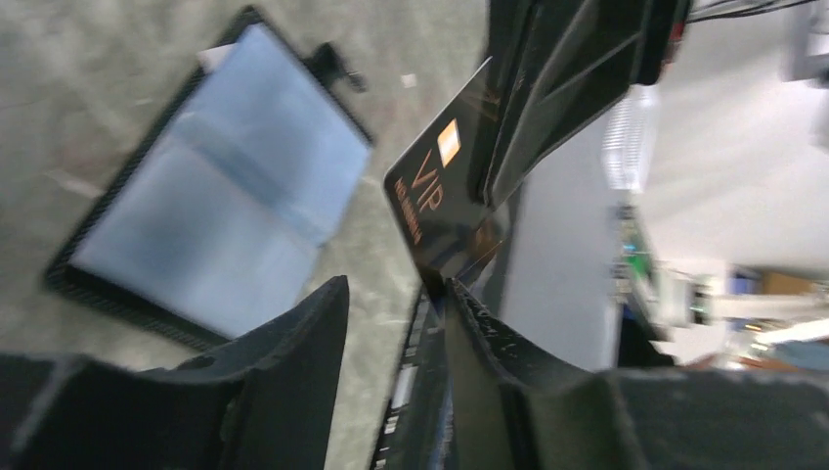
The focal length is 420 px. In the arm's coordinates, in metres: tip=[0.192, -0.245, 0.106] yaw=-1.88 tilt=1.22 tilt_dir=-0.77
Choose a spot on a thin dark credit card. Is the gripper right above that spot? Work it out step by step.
Thin dark credit card: pixel (453, 232)
Spot straight below the gripper: (251, 284)
Gap right in the picture ~ 0.007 m
Gap up in the picture ~ 0.019 m
Picture right, in the arm's axes = (cos(yaw), sin(yaw)) = (cos(-1.88), sin(-1.88)) = (-0.304, -0.953)
Picture up, in the arm's axes = (-sin(yaw), cos(yaw)) = (0.953, -0.304)
Move = gap right * picture right + gap up * picture up = 0.007 * (-0.304, -0.953) + 0.019 * (0.953, -0.304) = (0.016, -0.012) m
Goal = tip + move = (0.192, -0.245) + (0.016, -0.012) = (0.208, -0.257) m
Distance to move = sqrt(0.016**2 + (-0.012)**2) = 0.02000 m
Lined up (within 0.02 m)? 0.02000 >= 0.02, so no
